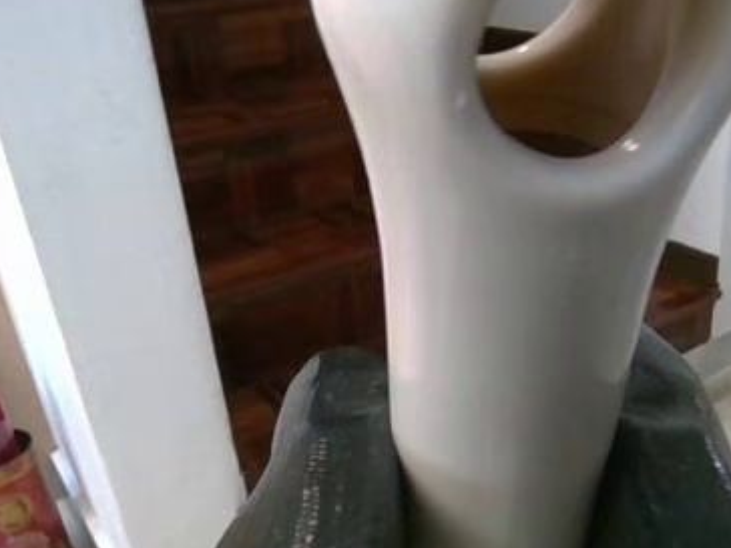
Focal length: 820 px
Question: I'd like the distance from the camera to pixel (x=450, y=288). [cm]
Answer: 6.4 centimeters

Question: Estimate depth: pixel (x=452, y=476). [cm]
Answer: 6.8 centimeters

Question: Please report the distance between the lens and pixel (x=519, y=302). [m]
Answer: 0.060 meters

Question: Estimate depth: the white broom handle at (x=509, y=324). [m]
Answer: 0.061 meters

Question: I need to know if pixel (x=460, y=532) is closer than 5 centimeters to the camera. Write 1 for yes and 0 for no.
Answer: 0

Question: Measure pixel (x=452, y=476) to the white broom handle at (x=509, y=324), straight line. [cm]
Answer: 1.6 centimeters

